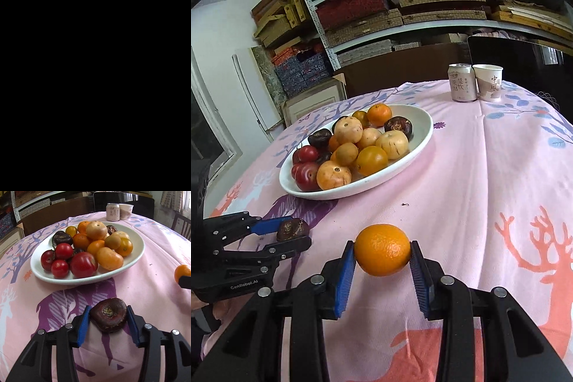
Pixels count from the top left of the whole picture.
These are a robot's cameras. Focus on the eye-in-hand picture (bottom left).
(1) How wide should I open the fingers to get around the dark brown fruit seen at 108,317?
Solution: 1.7 inches
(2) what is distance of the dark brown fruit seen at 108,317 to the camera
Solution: 4.0 inches
